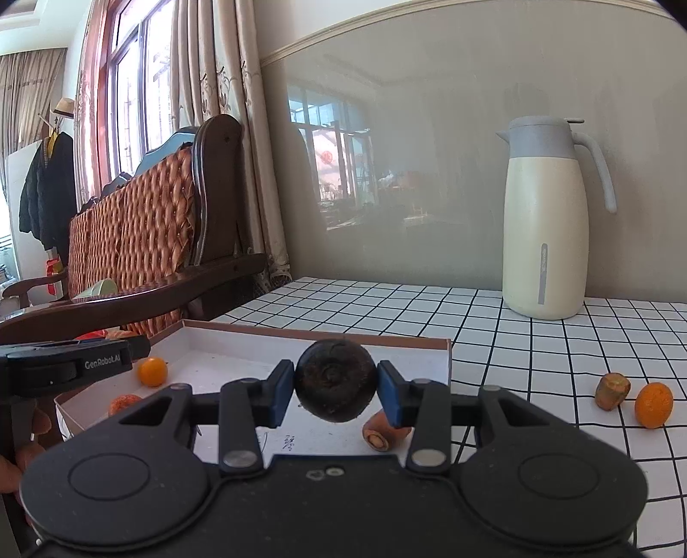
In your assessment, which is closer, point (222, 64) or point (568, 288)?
point (568, 288)

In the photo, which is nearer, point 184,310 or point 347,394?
point 347,394

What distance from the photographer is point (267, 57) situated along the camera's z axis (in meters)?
0.621

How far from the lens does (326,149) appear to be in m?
0.631

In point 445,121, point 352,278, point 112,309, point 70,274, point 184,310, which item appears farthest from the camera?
point 70,274

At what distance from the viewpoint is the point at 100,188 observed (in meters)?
1.472

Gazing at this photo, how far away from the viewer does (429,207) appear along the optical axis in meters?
0.554

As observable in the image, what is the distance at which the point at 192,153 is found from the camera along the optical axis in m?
0.613

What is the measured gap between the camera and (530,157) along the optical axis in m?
0.329

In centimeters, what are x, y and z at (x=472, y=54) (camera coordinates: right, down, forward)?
(23.9, -41.8, 41.2)

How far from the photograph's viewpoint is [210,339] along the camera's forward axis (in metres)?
0.379

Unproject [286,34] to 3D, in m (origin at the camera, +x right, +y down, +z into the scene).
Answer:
(-0.124, -0.634, 0.597)

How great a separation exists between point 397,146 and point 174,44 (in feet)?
2.511

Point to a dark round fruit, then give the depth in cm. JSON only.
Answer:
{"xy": [336, 380], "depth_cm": 12.7}

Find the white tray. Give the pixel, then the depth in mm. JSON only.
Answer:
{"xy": [241, 344], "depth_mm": 363}

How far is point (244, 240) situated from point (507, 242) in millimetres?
569

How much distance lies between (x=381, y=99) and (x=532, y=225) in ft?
1.235

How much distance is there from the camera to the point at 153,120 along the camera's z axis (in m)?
1.184

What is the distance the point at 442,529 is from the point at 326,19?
0.824 meters
